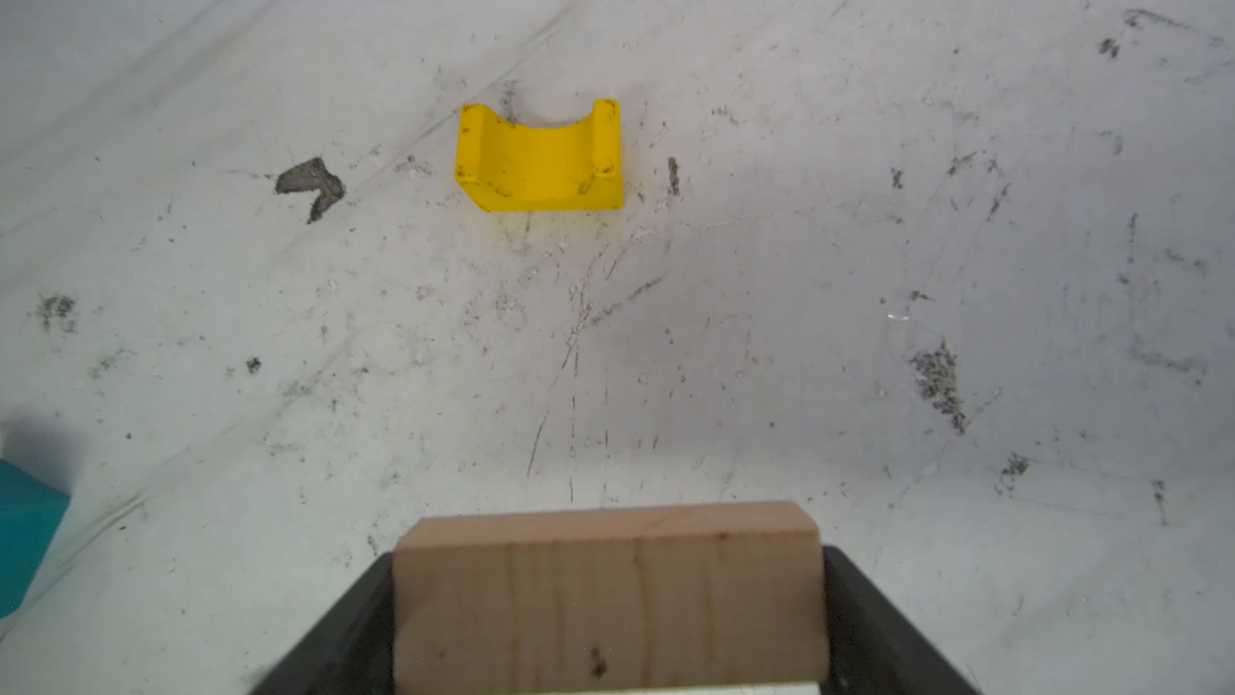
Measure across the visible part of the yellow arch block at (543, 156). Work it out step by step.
True span ≈ 5.8 cm
Edges: (457, 159), (620, 154)
Span in pixels = √((620 - 457)² + (159 - 154)²) = 163 px
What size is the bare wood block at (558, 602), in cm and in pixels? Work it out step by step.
True span ≈ 7.4 cm
Edges: (396, 610), (824, 590)
Span in pixels = √((824 - 396)² + (610 - 590)²) = 428 px
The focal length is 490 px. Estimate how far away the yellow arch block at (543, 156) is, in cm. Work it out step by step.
Depth = focal length · true span / span in pixels = 490 · 5.8 / 163 = 17.4 cm
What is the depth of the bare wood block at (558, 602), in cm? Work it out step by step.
Depth = focal length · true span / span in pixels = 490 · 7.4 / 428 = 8.5 cm
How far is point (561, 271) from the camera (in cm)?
19.2
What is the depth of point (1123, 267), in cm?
17.1
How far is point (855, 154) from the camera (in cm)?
19.0
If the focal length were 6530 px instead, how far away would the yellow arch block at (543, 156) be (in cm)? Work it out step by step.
Depth = focal length · true span / span in pixels = 6530 · 5.8 / 163 = 232.4 cm
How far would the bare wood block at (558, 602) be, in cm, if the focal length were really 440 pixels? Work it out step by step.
Depth = focal length · true span / span in pixels = 440 · 7.4 / 428 = 7.6 cm
